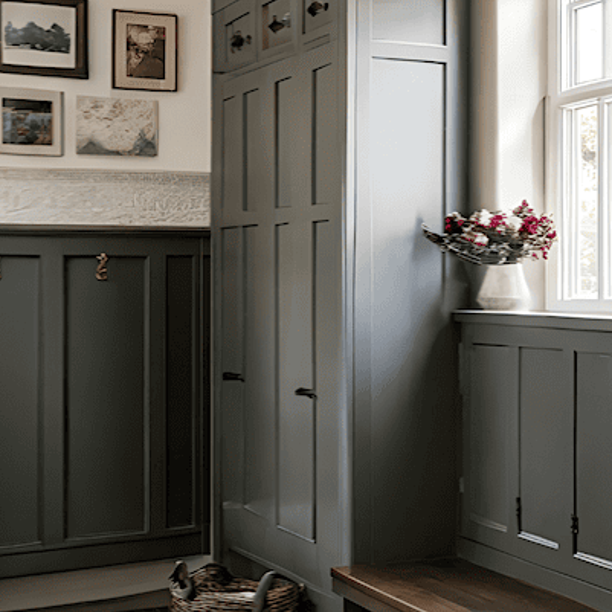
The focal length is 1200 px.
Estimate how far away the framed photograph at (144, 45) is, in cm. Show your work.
Opposite edges: (144, 12), (144, 90)
Actual size ≈ 33.7 cm
Size in the image = 90 - 12 = 78 px
Depth = focal length * actual size / size in the image = 1200 * 33.7 / 78 = 518.5 cm
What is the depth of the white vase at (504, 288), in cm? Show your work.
Opposite edges: (477, 294), (530, 294)
Actual size ≈ 17.1 cm
Size in the image = 530 - 477 = 53 px
Depth = focal length * actual size / size in the image = 1200 * 17.1 / 53 = 387.2 cm
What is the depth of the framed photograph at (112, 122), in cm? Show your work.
Opposite edges: (75, 126), (158, 126)
Actual size ≈ 35.1 cm
Size in the image = 158 - 75 = 83 px
Depth = focal length * actual size / size in the image = 1200 * 35.1 / 83 = 507.5 cm
